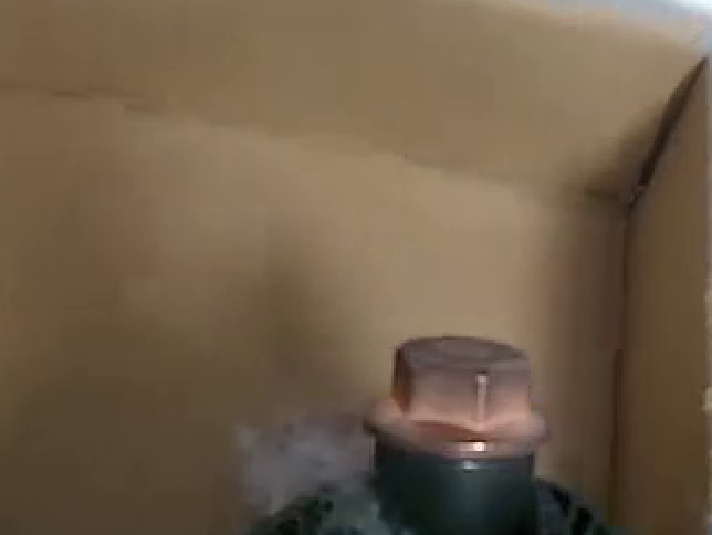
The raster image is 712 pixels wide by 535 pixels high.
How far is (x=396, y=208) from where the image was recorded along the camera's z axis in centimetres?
21.7

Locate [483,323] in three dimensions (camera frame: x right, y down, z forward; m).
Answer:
(0.026, 0.012, 0.204)

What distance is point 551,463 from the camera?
0.618ft

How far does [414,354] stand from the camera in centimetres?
11.4

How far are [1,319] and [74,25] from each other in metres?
0.058

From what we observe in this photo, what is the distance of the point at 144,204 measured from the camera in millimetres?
217

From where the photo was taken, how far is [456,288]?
208 mm

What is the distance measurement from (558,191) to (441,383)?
0.116 m

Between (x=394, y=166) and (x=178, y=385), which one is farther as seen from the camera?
(x=394, y=166)

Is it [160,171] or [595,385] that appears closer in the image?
[595,385]

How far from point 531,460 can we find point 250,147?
0.126 metres

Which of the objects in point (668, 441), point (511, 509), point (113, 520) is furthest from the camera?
point (113, 520)

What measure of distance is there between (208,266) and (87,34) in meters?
0.050

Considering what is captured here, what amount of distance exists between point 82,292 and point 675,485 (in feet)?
0.394

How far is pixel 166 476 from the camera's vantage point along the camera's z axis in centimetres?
18.6

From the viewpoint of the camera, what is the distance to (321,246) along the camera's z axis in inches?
8.36

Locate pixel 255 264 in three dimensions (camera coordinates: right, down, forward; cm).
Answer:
(-2.0, -0.1, 21.0)

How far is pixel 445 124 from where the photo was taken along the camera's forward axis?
207 millimetres

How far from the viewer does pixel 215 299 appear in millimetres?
206

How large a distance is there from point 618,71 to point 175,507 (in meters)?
0.114

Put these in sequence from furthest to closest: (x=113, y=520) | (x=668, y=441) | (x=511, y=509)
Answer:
(x=113, y=520), (x=668, y=441), (x=511, y=509)

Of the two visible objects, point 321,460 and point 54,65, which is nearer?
point 321,460

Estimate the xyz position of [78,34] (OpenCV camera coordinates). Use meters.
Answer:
(-0.053, -0.045, 0.206)
